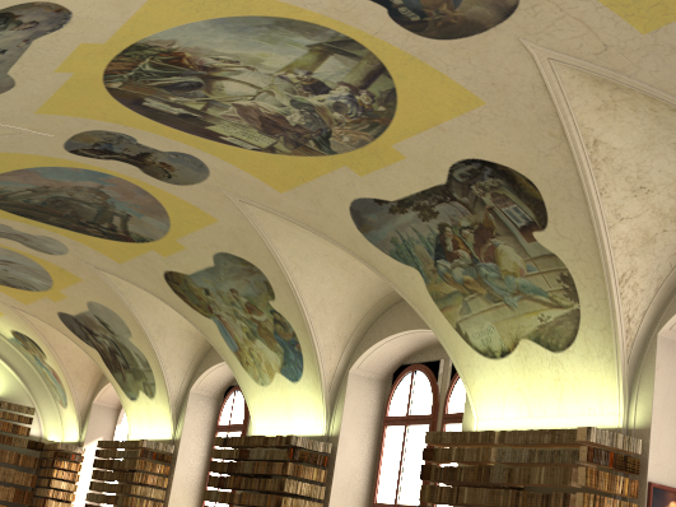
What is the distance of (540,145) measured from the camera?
553 inches

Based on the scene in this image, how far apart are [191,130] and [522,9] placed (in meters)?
6.59

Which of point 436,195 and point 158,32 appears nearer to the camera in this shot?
point 158,32

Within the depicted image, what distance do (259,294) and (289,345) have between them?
1.22 m

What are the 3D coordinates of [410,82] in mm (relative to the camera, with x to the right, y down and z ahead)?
(884, -2104, 13939)

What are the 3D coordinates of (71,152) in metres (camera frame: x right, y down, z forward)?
(-4.47, -1.70, 18.63)

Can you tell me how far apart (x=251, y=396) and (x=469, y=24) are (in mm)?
13883

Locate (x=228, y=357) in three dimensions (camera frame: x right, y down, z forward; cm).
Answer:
(-243, 230, 2497)

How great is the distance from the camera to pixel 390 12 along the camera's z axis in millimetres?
12518

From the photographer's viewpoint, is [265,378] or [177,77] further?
[265,378]

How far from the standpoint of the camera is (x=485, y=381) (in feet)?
58.3

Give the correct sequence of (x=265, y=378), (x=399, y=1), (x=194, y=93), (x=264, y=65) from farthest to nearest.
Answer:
(x=265, y=378), (x=194, y=93), (x=264, y=65), (x=399, y=1)

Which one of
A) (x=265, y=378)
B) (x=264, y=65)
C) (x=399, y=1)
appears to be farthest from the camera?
(x=265, y=378)

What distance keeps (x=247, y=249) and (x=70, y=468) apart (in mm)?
16625

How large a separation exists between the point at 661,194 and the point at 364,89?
3853mm

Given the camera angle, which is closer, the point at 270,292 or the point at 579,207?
the point at 579,207

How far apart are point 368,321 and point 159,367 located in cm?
848

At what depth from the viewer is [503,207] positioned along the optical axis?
1545 cm

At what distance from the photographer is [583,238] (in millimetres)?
14860

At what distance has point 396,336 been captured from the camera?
69.2 ft

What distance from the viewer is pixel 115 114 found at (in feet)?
54.4

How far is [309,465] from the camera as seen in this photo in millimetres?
22206

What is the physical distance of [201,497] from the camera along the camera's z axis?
2845cm
